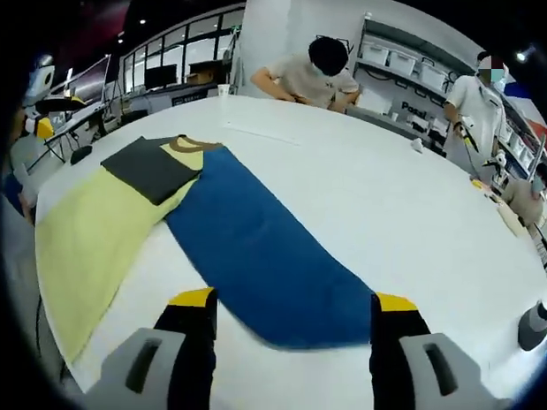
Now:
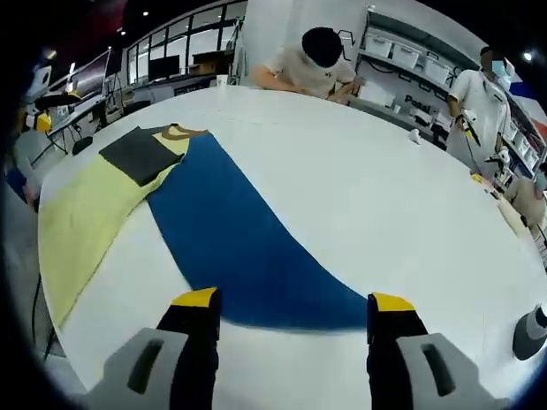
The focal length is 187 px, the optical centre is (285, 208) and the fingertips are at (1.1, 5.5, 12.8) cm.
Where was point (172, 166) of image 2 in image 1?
[190, 183]
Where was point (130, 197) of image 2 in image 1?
[145, 217]
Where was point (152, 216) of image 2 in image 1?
[175, 239]
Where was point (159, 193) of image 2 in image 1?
[179, 214]
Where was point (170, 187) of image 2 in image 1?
[191, 207]
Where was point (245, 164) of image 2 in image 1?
[266, 179]
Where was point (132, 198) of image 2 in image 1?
[149, 218]
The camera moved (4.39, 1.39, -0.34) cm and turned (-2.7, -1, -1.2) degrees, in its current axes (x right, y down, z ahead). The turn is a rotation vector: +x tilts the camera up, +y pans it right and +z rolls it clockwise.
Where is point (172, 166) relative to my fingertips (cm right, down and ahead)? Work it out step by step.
Same point in image 1: (190, 183)
Lens distortion: too large to triangulate
Depth by eye ≈ 24.6 cm
Right of the camera ≈ -17.3 cm
Down from the camera ≈ -6.5 cm
Offset = (right, down, depth) - fingertips = (-17.3, -6.5, 24.6) - (1.1, 5.5, 12.8) = (-18.4, -12.0, 11.8) cm
Between the fingers? no
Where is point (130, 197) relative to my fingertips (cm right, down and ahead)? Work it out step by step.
Same point in image 1: (145, 217)
Lens distortion: too large to triangulate
Depth by eye ≈ 19.3 cm
Right of the camera ≈ -21.4 cm
Down from the camera ≈ -1.6 cm
Offset = (right, down, depth) - fingertips = (-21.4, -1.6, 19.3) - (1.1, 5.5, 12.8) = (-22.5, -7.1, 6.5) cm
Between the fingers? no
